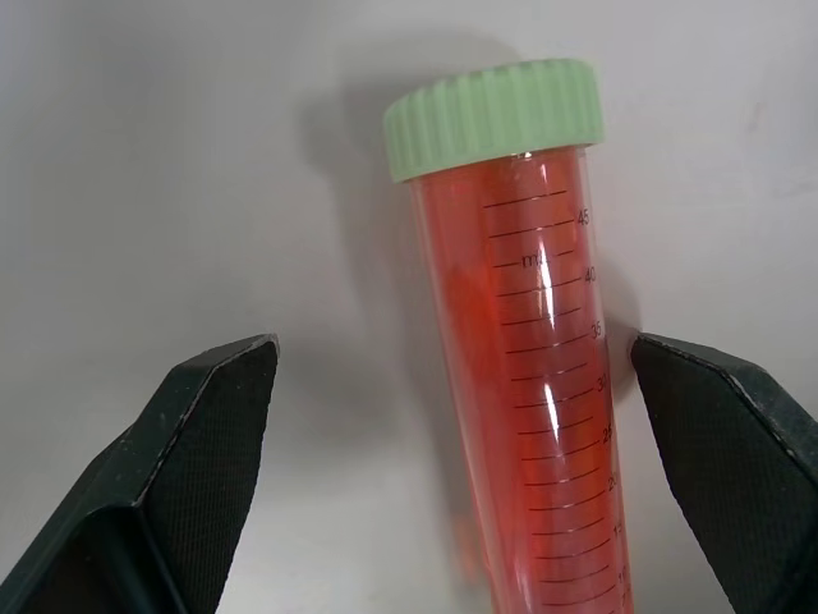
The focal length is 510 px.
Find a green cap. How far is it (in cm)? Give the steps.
Location: (513, 109)
Edges: (386, 136), (597, 95)
Apparent size = √((597 − 386)² + (136 − 95)²) = 215 px
Actual size ≈ 3.3 cm
Depth = focal length × actual size / apparent size = 510 × 3.3 / 215 = 7.8 cm
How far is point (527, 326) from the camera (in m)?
0.082
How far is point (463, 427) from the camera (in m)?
0.096
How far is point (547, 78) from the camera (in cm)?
7.3
